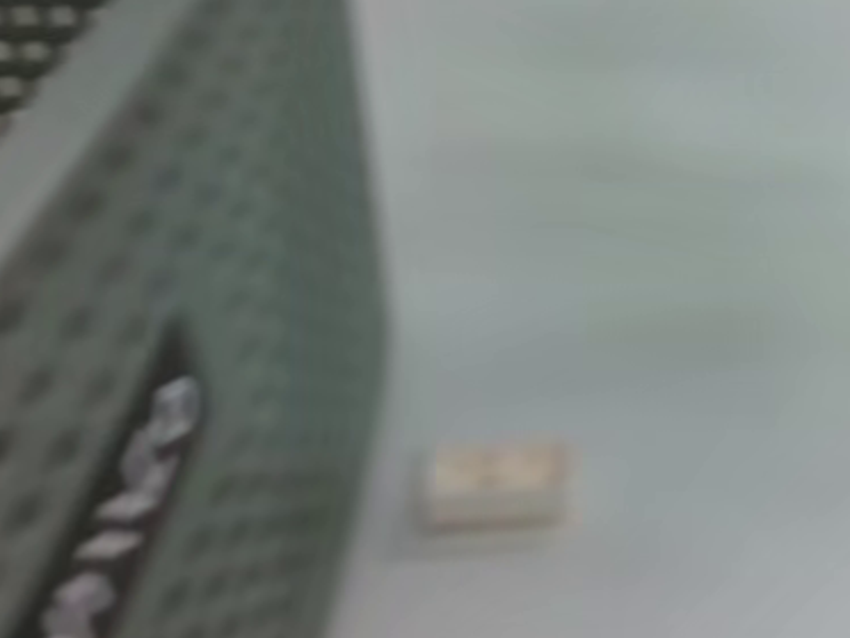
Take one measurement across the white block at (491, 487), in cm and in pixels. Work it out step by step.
Actual size ~ 1.8 cm
Opposite edges: (489, 445), (494, 529)
Size in the image = sqrt((494 - 489)**2 + (529 - 445)**2) = 84 px
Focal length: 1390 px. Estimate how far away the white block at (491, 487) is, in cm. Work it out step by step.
Distance from the camera = focal length * actual size / size in the image = 1390 * 1.8 / 84 = 29.8 cm
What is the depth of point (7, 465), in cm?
15.4
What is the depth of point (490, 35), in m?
0.48
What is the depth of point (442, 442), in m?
0.33
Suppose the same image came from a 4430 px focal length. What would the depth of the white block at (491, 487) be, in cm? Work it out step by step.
Distance from the camera = focal length * actual size / size in the image = 4430 * 1.8 / 84 = 94.9 cm
